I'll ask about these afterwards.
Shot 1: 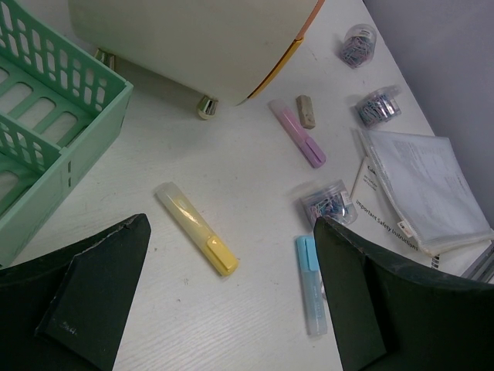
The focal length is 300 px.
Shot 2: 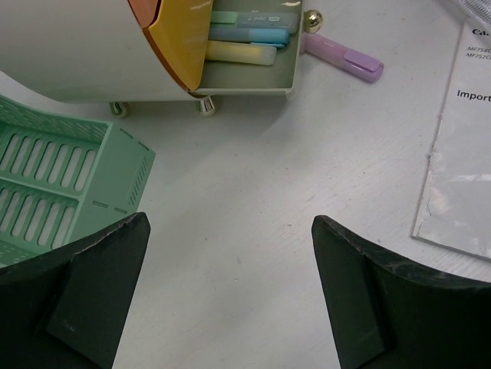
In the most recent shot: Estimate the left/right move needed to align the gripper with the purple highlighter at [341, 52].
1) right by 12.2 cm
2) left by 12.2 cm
1
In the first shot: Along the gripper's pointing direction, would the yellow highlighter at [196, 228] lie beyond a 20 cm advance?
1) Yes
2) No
2
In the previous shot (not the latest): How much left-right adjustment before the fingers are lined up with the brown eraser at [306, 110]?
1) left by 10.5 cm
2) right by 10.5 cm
2
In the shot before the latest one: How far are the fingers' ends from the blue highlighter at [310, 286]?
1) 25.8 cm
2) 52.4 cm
1
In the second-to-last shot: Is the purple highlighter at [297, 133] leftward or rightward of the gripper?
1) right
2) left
1
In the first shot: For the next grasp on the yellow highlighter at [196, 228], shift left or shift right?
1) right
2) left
2
